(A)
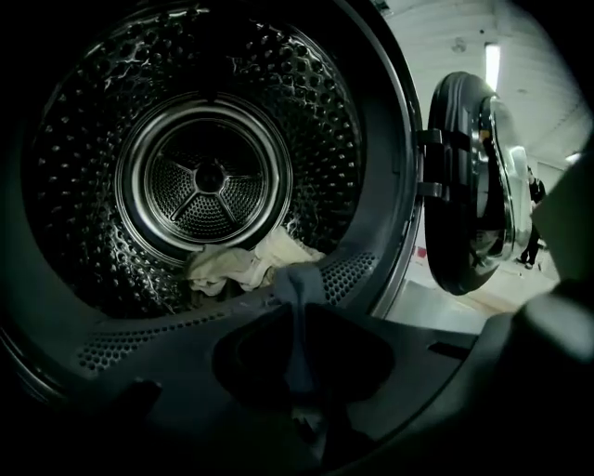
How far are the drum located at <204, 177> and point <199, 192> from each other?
5.3 centimetres.
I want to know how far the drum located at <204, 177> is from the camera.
37.6 centimetres.
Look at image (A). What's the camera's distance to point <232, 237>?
47.0 centimetres.
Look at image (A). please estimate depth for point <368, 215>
18.2 centimetres.
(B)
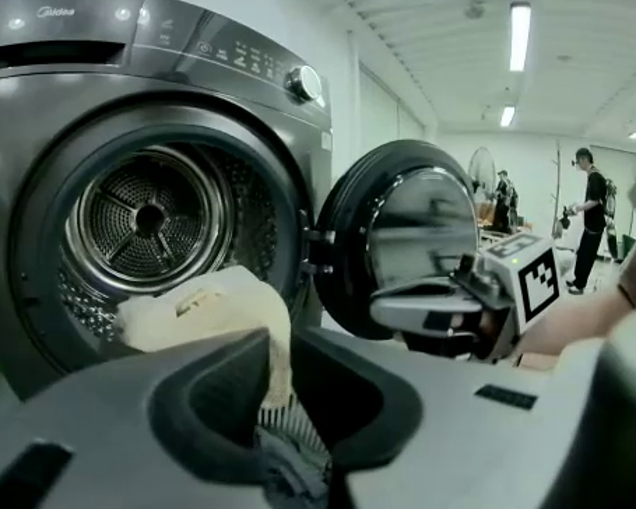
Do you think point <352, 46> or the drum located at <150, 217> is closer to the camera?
The drum located at <150, 217>.
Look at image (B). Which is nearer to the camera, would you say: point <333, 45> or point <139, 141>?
Point <139, 141>.
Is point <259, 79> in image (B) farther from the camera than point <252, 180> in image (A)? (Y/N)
N.
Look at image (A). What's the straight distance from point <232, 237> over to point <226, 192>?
15.6 centimetres.
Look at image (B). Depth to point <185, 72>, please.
15.3 centimetres.
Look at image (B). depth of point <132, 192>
45.9 centimetres.
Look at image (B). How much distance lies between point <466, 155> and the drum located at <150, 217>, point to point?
634.0 centimetres.
